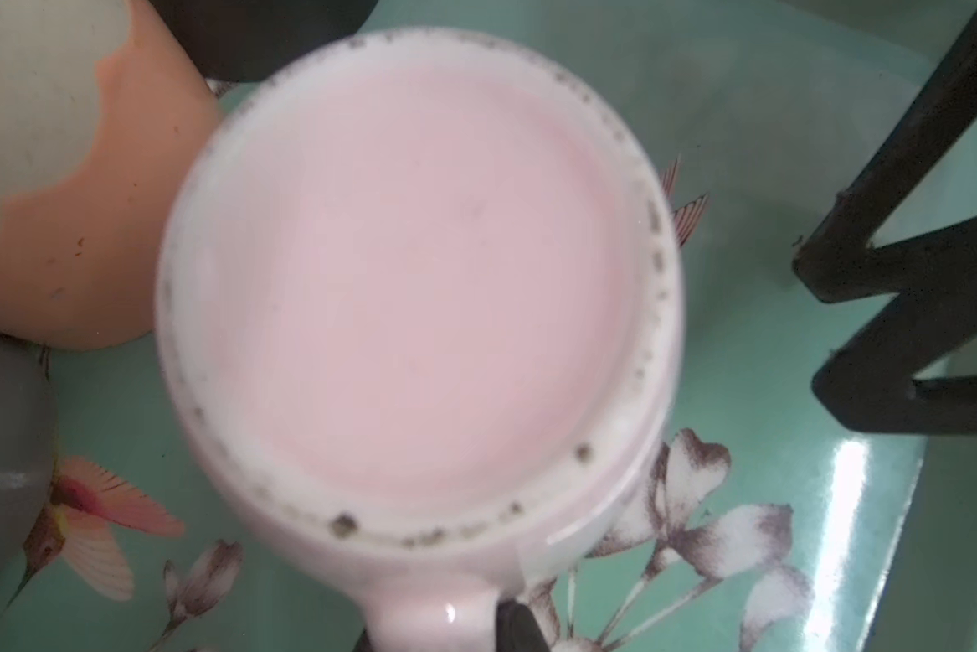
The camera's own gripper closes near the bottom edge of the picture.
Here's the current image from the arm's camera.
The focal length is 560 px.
Q: What is the teal flowered tray at (759, 63)'s position relative to the fingertips, in the tool frame? I need it in cm. Leave out the unit. Count right and down and forward as positive.
A: (+10.0, -7.7, +13.1)
